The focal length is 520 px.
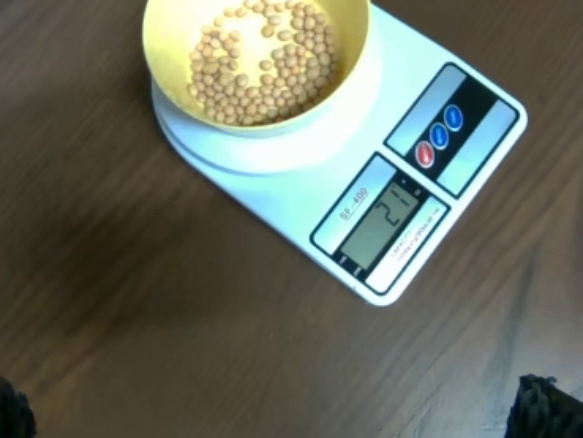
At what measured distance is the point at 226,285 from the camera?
31.7 cm

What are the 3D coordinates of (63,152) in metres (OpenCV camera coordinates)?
(-0.157, -0.046, 0.348)

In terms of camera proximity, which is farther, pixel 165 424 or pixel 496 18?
pixel 496 18

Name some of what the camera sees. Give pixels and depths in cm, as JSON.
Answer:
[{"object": "scale", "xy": [427, 185], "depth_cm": 30.6}]

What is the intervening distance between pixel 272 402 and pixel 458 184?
0.17m

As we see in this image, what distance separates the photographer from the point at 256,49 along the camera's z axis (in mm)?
304

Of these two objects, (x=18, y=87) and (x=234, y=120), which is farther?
(x=18, y=87)

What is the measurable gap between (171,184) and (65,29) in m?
0.15

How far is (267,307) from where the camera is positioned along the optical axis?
31.2cm

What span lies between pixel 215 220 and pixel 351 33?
13.8cm

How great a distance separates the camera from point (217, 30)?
305mm

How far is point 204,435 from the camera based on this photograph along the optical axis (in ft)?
0.97

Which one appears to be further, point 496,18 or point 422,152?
point 496,18

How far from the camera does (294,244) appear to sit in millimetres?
320

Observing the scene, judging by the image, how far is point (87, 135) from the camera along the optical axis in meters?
0.35

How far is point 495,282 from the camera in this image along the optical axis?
1.005ft

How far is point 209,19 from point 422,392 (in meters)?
0.25

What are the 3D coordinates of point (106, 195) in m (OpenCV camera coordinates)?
(-0.123, -0.016, 0.338)
